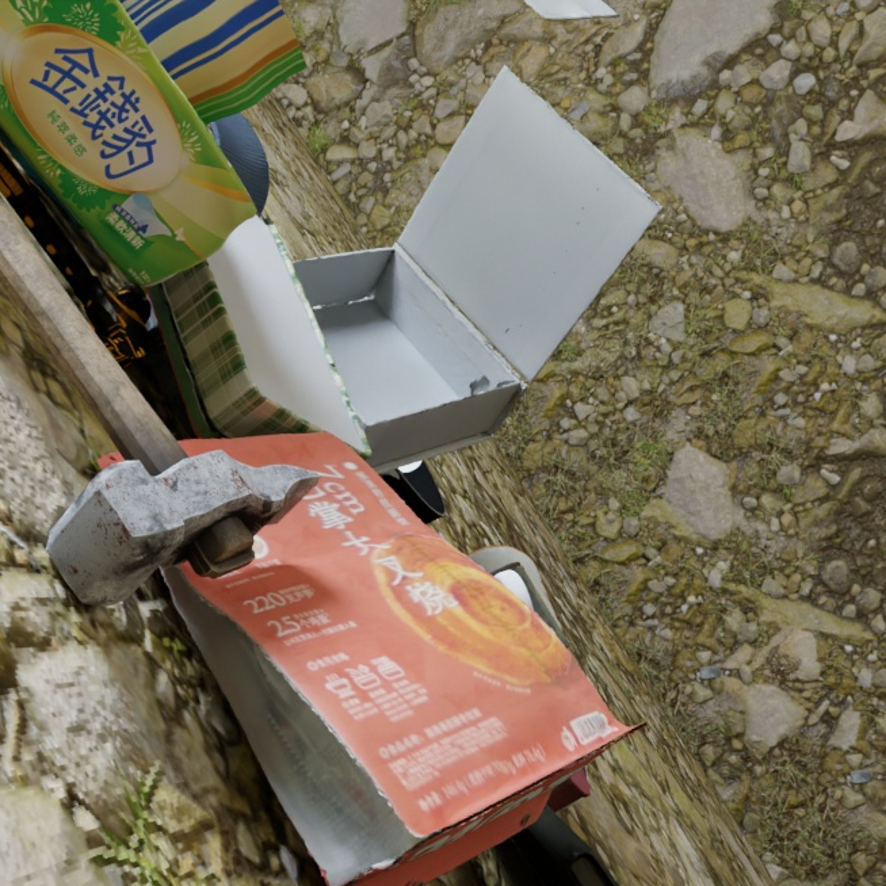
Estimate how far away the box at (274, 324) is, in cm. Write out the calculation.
Opposite edges: (258, 217), (359, 454)
Physical span ~ 14.8 cm
Span in pixels = sqrt((359 - 258)**2 + (454 - 217)**2) = 258 px
Focal length ~ 1240 px
Distance = focal length * physical span / span in pixels = 1240 * 14.8 / 258 = 71.1 cm
